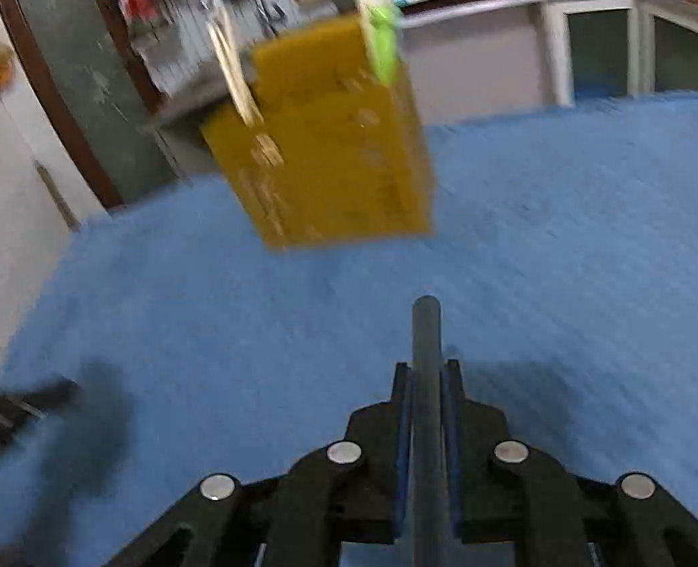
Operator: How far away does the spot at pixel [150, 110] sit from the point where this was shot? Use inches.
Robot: 61.3 inches
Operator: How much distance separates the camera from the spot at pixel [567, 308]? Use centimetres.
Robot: 22.1 centimetres
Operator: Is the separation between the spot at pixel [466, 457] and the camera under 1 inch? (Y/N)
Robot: N
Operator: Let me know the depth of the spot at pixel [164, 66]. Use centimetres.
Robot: 143.0 centimetres
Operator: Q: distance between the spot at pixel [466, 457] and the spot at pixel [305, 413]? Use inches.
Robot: 6.8 inches
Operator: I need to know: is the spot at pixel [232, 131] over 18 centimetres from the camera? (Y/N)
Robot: Y
